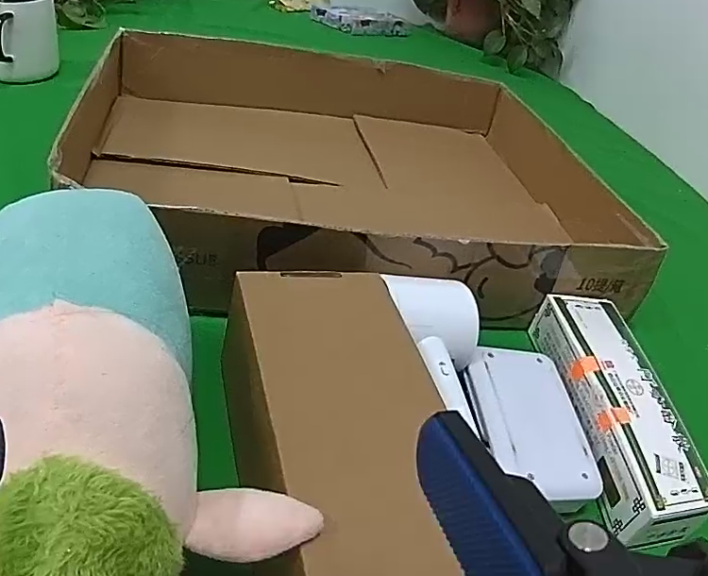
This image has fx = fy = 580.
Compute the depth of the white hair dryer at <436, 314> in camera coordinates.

0.305 meters or so.

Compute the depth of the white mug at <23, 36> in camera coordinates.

0.559 meters or so.

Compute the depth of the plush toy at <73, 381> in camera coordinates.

0.147 meters or so.

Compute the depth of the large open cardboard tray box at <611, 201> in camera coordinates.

0.460 meters or so.

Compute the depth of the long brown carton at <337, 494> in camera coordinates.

0.187 meters or so.

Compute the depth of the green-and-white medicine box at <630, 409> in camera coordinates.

0.298 meters or so.

